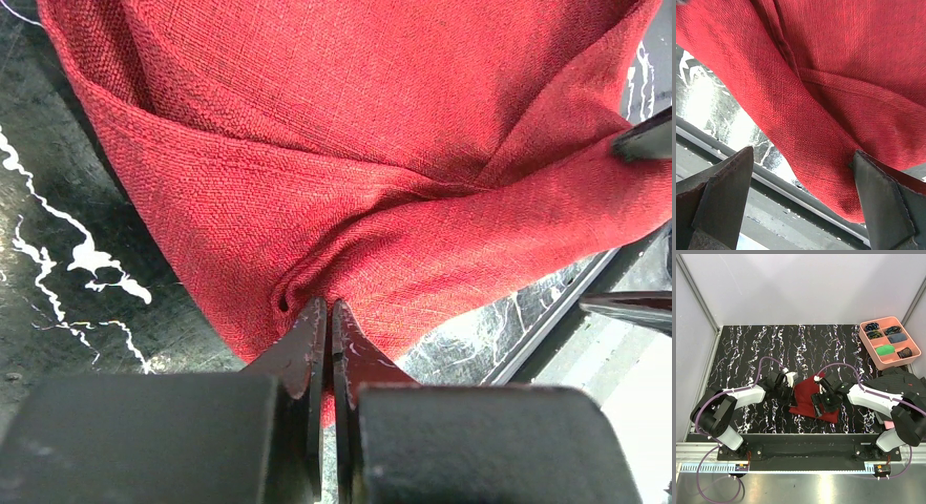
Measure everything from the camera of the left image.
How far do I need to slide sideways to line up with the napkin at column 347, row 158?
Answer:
Right: 0.5 cm
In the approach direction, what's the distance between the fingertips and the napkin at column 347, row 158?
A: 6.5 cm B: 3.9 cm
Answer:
B
